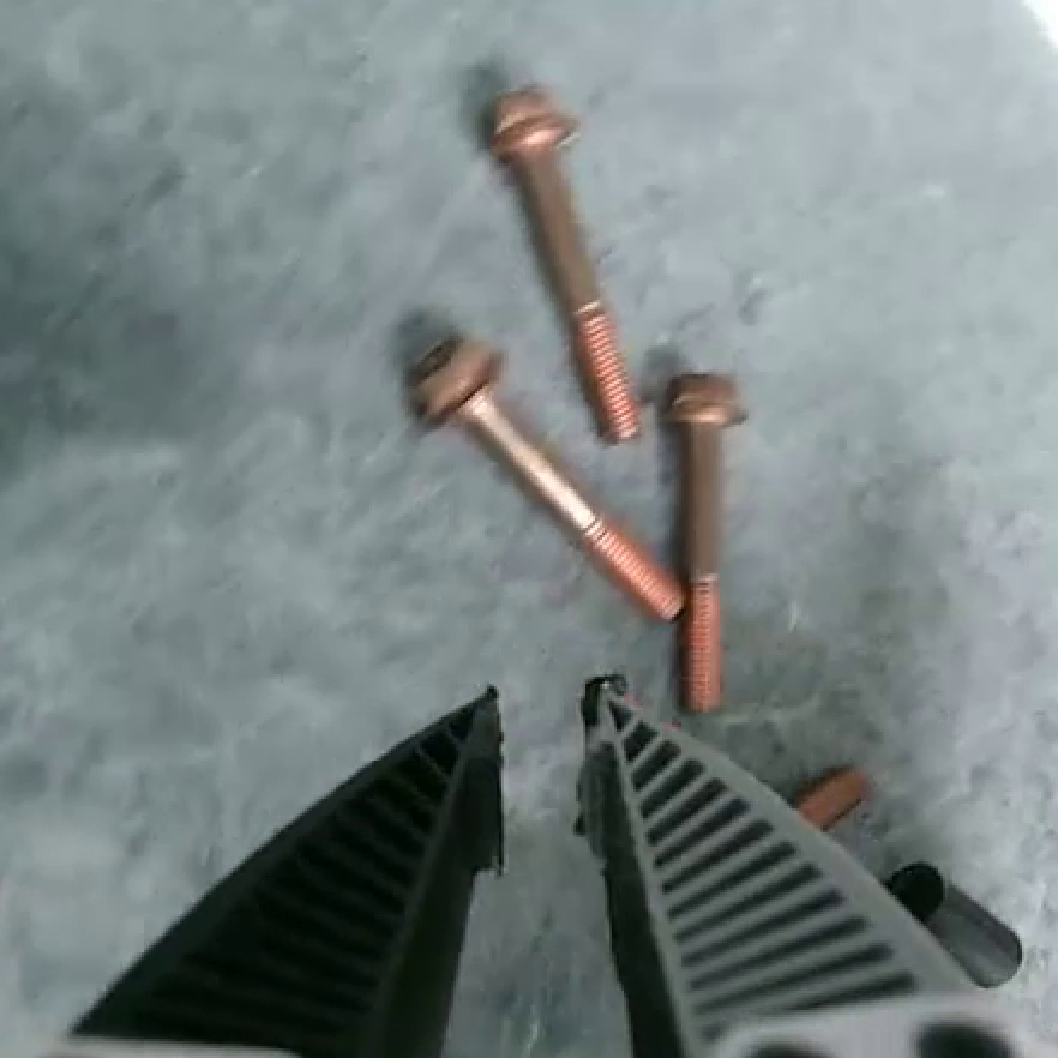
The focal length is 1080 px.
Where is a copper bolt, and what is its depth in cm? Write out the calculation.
Position in the image: (531, 125)
Endpoints: (523, 90), (595, 413)
Apparent size = √((595 - 523)² + (413 - 90)²) = 331 px
Real size ≈ 6.7 cm
Depth = focal length × real size / apparent size = 1080 × 6.7 / 331 = 21.9 cm
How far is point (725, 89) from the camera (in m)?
0.28
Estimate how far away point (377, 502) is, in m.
0.20
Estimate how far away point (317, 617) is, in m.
0.19
